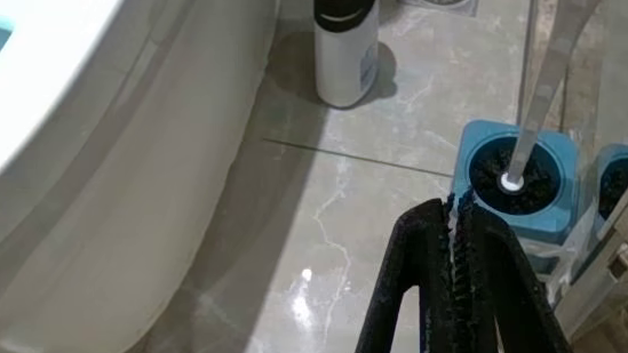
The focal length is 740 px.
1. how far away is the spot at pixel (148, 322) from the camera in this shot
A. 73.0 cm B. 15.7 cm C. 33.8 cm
A.
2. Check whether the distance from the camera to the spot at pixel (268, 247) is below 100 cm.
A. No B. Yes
B.
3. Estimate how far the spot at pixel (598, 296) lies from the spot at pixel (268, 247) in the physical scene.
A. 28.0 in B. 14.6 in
B.
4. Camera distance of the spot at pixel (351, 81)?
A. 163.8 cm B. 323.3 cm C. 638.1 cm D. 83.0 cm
D.
